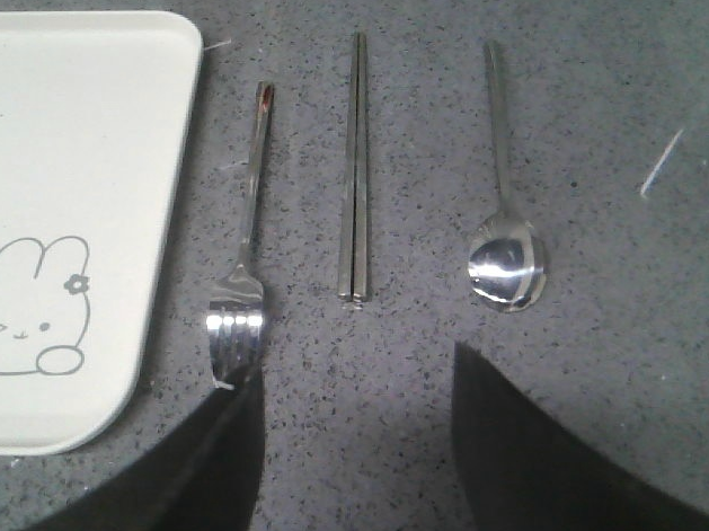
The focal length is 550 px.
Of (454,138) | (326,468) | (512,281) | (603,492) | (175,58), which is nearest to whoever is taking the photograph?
(603,492)

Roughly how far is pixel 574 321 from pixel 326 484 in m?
0.130

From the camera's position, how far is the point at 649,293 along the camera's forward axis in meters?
0.261

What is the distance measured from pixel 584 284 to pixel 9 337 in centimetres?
26.4

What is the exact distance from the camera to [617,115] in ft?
1.033

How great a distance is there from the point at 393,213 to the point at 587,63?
16.2 centimetres

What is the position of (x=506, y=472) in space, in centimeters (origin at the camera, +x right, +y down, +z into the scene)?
(2.3, 3.1, 8.4)

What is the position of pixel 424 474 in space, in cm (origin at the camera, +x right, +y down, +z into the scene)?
(2.8, 8.2, 22.4)

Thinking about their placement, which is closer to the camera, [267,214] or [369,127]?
[267,214]

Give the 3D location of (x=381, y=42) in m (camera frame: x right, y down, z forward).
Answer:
(0.017, -0.141, 0.348)

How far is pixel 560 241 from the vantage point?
0.275 metres

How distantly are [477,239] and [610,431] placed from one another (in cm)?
10.2

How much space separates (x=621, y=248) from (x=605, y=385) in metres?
0.071

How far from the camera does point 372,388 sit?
240mm

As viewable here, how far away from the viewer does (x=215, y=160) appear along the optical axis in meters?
0.302

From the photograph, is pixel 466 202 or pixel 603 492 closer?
pixel 603 492

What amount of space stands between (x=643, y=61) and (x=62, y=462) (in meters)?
0.371

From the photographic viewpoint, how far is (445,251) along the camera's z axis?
0.273m

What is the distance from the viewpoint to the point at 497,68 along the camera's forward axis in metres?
0.333

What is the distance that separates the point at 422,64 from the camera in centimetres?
33.7

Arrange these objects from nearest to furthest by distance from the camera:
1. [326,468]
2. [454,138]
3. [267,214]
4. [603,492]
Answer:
[603,492], [326,468], [267,214], [454,138]

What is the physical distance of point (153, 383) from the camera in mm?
243

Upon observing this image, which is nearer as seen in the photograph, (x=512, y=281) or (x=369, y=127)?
(x=512, y=281)
